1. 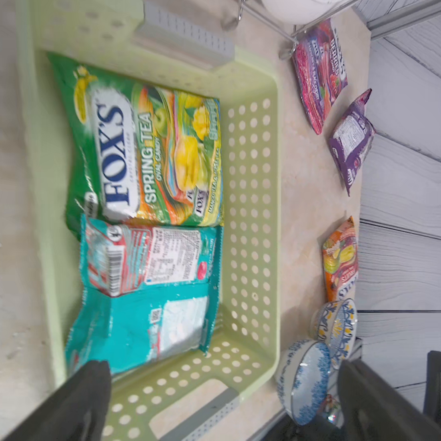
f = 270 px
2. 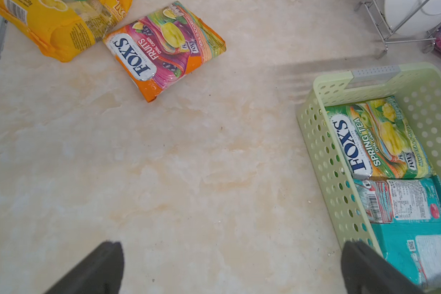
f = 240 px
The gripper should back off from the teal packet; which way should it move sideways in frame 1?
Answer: right
